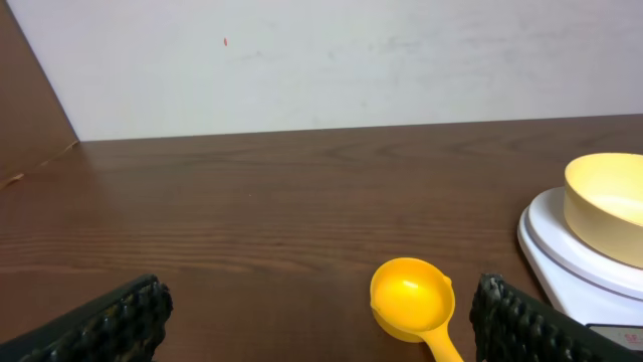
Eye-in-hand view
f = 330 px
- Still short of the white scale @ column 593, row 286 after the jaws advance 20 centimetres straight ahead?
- no
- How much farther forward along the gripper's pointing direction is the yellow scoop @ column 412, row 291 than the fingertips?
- 14.5 centimetres
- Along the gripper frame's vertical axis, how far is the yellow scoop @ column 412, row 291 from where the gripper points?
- down 14.1 centimetres
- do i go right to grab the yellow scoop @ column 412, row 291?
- yes
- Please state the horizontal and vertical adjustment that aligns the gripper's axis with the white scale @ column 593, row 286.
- right 20.9 centimetres, then down 11.0 centimetres
